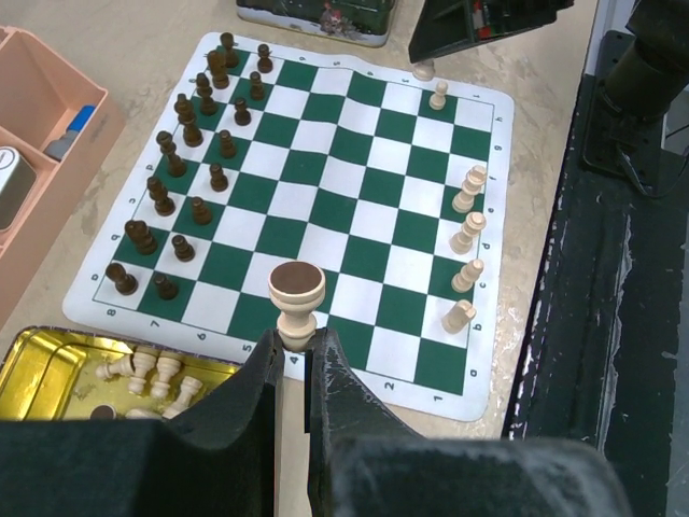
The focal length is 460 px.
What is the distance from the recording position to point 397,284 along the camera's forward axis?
1.250 feet

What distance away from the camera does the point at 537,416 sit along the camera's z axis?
1.123ft

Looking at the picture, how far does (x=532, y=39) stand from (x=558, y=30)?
3.8 centimetres

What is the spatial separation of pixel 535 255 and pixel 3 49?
464 millimetres

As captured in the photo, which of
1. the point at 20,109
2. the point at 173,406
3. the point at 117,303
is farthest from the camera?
the point at 20,109

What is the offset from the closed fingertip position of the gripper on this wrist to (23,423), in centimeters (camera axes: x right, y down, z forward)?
(-1.1, -1.4, -11.5)

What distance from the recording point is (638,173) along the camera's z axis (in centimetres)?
43.5

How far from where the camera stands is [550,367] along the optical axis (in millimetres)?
358

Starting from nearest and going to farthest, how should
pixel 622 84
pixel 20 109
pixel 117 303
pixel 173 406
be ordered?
1. pixel 173 406
2. pixel 117 303
3. pixel 20 109
4. pixel 622 84

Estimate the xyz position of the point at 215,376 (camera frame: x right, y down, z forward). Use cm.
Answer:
(-9.2, 8.4, 32.5)

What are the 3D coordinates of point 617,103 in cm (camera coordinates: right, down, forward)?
(26.8, -15.2, 46.1)

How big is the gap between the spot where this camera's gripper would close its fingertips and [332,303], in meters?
0.223

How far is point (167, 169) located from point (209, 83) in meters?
0.087

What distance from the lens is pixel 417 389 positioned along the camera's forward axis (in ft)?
1.136

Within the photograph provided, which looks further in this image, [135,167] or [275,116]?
[275,116]

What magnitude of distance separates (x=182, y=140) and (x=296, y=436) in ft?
0.931

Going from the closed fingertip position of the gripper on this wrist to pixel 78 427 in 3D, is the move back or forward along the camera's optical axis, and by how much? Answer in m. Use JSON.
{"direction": "back", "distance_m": 0.115}

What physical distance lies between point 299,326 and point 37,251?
12.84 inches

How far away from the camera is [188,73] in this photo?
0.466m

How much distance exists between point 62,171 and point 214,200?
122 mm

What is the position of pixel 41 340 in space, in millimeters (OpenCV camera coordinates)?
(-205, 56, 303)

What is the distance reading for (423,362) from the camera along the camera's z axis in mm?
355

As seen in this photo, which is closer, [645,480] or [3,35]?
[645,480]

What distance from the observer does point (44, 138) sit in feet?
1.363

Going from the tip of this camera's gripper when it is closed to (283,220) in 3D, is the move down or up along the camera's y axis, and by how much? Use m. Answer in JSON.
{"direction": "up", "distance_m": 0.059}

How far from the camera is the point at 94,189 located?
401 mm

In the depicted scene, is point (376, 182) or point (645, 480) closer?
point (645, 480)
